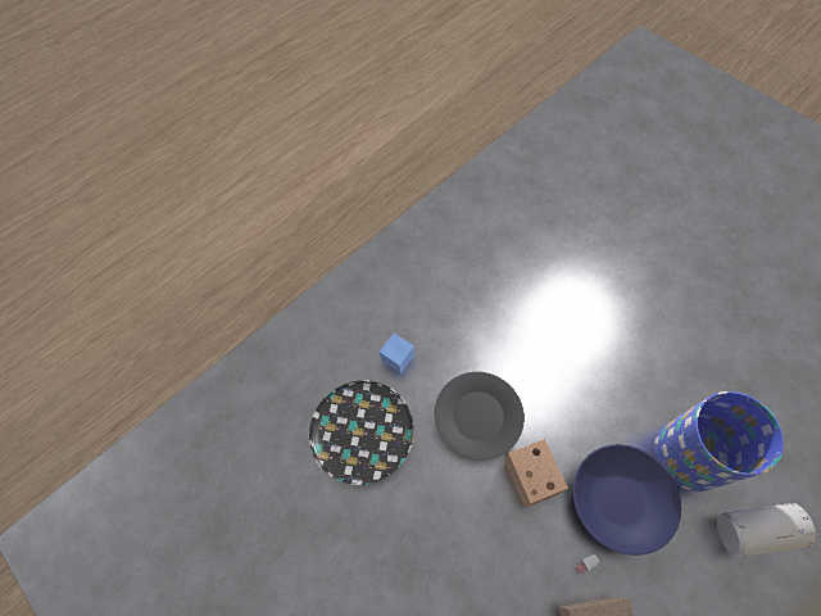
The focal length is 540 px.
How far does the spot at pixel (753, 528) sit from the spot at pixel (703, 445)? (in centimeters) About 17.5cm
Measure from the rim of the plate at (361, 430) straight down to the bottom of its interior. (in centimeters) About 1.3cm
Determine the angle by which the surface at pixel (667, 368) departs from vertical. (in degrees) About 90 deg
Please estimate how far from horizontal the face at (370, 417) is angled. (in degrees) About 0 deg
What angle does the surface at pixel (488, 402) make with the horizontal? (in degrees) About 1 deg
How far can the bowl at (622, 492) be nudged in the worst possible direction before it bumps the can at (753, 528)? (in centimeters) About 6.4cm
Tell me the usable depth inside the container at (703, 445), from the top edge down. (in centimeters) About 16.0cm
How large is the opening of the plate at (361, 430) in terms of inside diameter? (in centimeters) About 18.5cm
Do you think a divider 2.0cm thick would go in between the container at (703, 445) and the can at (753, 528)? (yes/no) Yes
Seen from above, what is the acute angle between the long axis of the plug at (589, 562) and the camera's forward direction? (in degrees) About 65 deg
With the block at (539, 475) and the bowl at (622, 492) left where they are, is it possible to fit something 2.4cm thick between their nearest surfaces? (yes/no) No
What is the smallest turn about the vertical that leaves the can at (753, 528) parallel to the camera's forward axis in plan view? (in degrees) About 86 deg
